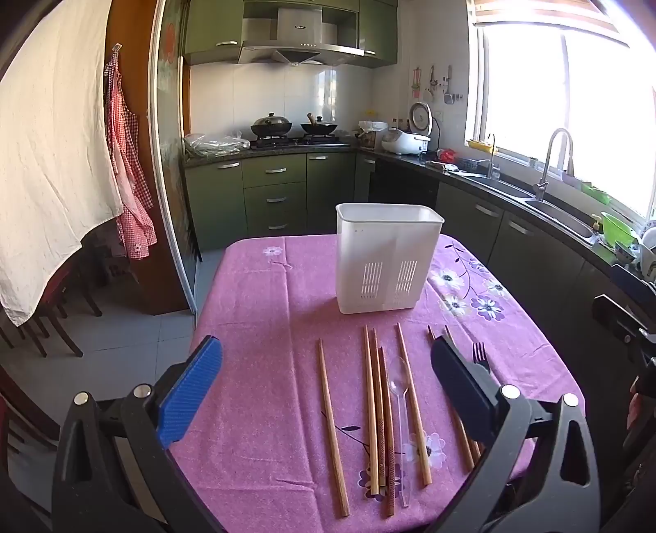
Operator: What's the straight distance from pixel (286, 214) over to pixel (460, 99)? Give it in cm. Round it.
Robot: 161
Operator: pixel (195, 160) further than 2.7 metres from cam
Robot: No.
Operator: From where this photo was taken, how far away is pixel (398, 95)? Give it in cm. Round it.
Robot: 179
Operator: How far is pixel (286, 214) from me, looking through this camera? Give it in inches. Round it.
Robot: 75
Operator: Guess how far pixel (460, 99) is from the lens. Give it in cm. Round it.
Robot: 131
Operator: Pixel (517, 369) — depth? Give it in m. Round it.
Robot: 0.28
